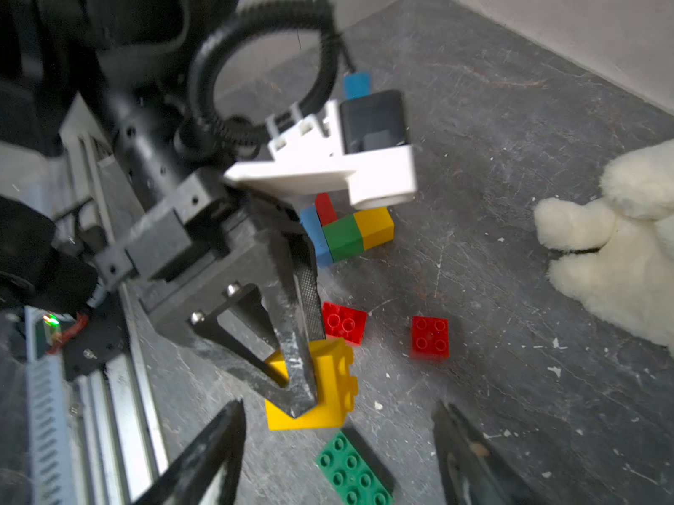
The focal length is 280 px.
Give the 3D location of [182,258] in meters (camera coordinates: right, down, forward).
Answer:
(-0.064, 0.002, 0.119)

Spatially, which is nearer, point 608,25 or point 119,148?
point 119,148

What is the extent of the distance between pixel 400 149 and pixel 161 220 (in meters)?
0.10

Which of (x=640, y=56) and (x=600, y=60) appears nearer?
(x=640, y=56)

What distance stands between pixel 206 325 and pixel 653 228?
1.016 ft

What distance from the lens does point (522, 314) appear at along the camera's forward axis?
0.28 m

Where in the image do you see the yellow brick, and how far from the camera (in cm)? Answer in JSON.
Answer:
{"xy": [335, 371], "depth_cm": 13.7}

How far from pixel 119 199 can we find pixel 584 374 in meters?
0.62

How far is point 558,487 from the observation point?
225 mm

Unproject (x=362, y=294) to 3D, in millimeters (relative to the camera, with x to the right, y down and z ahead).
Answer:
(29, 44, 320)

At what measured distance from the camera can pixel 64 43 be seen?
13.5 centimetres

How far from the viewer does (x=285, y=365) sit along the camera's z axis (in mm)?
131

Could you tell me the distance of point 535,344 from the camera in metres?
0.27

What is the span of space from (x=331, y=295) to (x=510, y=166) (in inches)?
10.95

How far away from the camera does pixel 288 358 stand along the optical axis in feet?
0.43

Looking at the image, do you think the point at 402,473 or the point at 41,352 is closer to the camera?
the point at 402,473

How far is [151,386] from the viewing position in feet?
1.03

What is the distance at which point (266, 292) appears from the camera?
125mm
